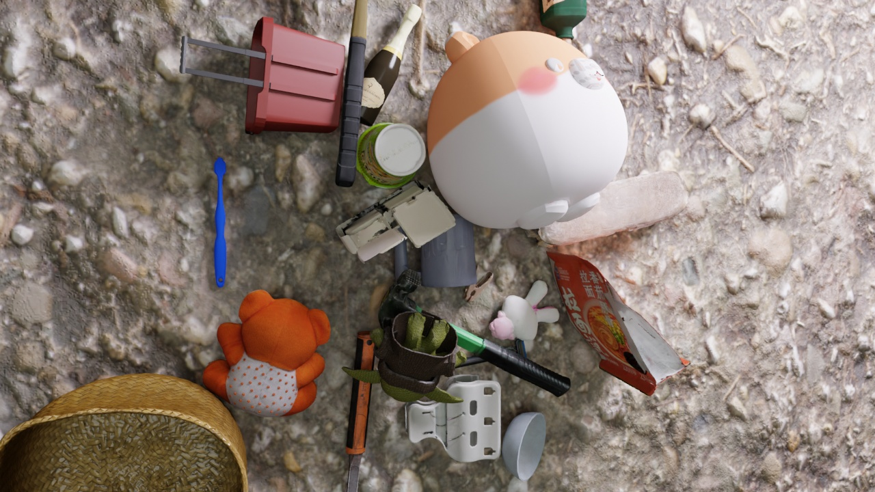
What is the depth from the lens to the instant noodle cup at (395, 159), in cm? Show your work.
Opposite edges: (356, 155), (426, 155)
True size across the view ≈ 9.8 cm
Size in the image = 426 - 356 = 70 px
Focal length ≈ 630 px
Depth = focal length × true size / size in the image = 630 × 9.8 / 70 = 88.2 cm
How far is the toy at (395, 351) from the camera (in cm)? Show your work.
Opposite edges: (342, 367), (454, 367)
True size across the view ≈ 15.7 cm
Size in the image = 454 - 342 = 112 px
Depth = focal length × true size / size in the image = 630 × 15.7 / 112 = 88.3 cm
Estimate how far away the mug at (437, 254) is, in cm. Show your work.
Opposite edges: (393, 250), (474, 250)
True size across the view ≈ 12.0 cm
Size in the image = 474 - 393 = 81 px
Depth = focal length × true size / size in the image = 630 × 12.0 / 81 = 93.3 cm
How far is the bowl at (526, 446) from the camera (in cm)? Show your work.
Opposite edges: (535, 412), (518, 479)
True size across the view ≈ 10.8 cm
Size in the image = √((535 - 518)² + (479 - 412)²) = 69 px
Depth = focal length × true size / size in the image = 630 × 10.8 / 69 = 98.6 cm
